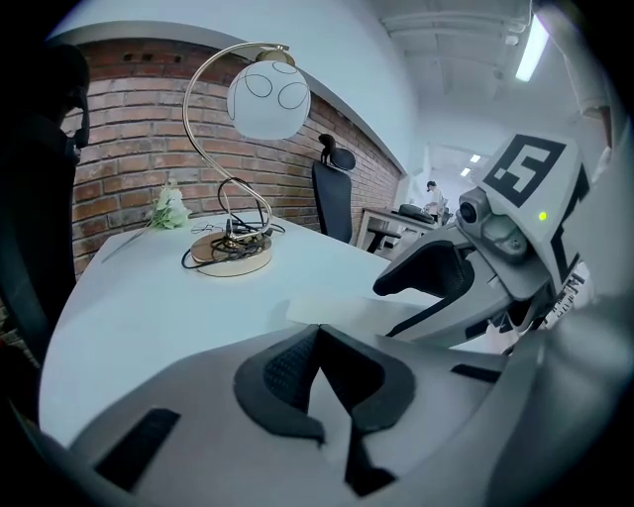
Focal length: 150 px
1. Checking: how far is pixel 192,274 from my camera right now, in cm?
19.0 cm.
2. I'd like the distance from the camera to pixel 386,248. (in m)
2.863 m.
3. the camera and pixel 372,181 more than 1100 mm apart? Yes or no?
Yes.
